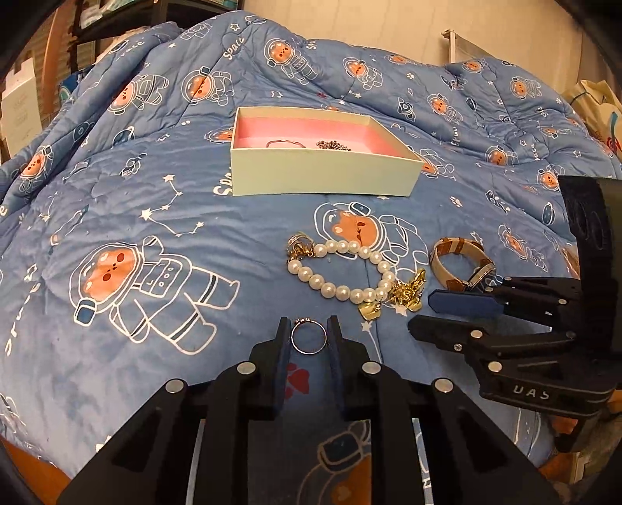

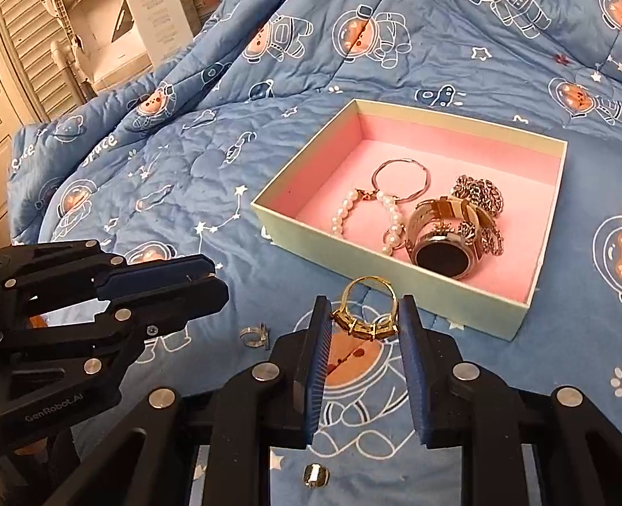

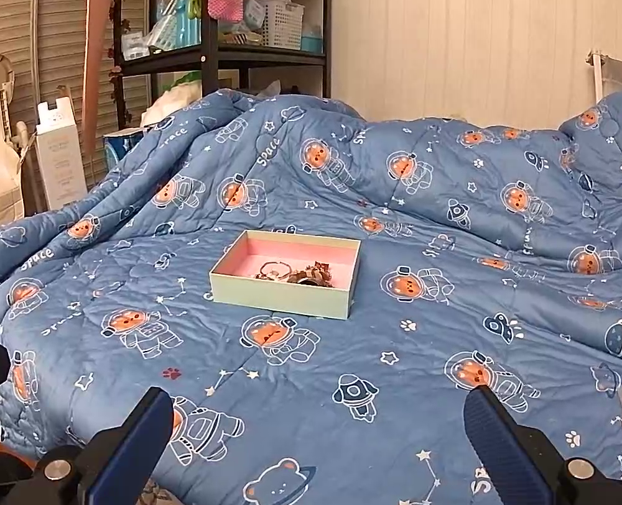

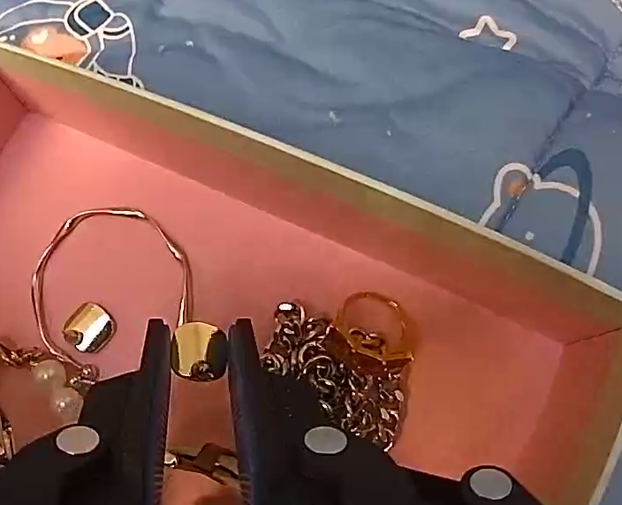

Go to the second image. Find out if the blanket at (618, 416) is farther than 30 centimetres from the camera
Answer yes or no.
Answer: No
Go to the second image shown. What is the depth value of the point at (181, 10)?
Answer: 59.0 centimetres
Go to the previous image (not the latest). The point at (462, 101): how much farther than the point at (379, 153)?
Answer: 58.9 centimetres
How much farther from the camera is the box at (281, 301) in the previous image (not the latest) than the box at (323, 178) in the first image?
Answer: 30.3 centimetres
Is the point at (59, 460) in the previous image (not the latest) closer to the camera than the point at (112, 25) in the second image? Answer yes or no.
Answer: Yes
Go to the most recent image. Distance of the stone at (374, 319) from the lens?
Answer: 14.9 centimetres
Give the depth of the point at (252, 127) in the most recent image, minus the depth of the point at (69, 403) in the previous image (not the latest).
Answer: -18.3 centimetres
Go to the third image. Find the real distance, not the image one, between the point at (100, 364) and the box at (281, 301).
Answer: 25.5 centimetres
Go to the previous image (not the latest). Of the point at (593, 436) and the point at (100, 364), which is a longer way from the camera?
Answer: The point at (100, 364)
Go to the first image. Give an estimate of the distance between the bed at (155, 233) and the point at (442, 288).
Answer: 23.1 centimetres
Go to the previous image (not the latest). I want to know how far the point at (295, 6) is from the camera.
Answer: 131.1 centimetres
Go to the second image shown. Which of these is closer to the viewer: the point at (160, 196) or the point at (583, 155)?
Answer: The point at (583, 155)
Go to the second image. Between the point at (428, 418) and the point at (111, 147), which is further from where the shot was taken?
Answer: The point at (111, 147)
